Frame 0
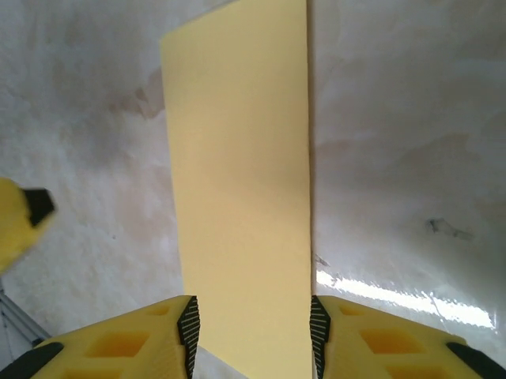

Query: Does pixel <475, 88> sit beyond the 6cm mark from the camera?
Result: Yes.
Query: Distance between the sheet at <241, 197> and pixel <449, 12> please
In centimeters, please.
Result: 10.8cm.
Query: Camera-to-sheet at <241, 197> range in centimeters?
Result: 15.7cm.
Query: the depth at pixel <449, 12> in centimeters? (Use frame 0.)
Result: 9.2cm.
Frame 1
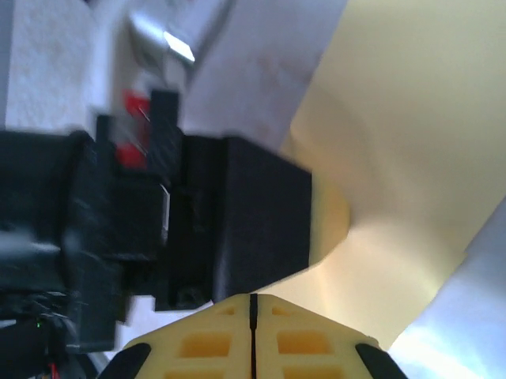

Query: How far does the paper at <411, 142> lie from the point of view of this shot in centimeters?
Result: 12.9cm.
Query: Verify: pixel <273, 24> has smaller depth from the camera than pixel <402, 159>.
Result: No.
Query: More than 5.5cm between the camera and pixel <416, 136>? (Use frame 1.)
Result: Yes.
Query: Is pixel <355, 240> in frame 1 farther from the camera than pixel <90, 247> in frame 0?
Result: No.
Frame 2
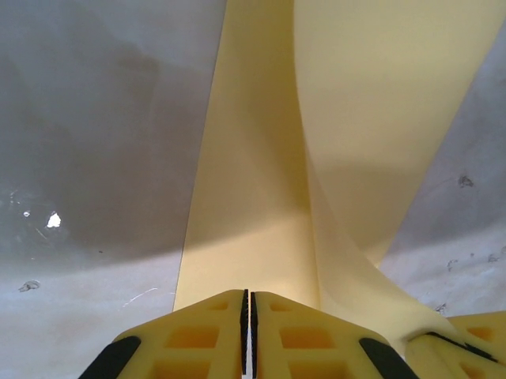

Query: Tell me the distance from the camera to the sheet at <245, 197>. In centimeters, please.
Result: 10.6cm.
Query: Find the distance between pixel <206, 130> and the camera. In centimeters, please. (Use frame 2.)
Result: 9.1cm.
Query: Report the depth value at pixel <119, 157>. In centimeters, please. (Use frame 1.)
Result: 7.8cm.
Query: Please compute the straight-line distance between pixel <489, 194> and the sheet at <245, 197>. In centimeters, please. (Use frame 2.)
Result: 13.4cm.
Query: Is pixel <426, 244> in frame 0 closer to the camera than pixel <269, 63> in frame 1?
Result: Yes.
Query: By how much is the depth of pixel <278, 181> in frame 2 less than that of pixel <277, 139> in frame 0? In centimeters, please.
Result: 3.0cm.
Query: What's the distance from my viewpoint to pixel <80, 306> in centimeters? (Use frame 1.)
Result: 7.1cm.
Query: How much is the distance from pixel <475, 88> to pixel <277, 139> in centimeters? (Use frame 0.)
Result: 7.2cm.
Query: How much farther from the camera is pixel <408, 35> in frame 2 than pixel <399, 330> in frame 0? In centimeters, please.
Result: 3.0cm.
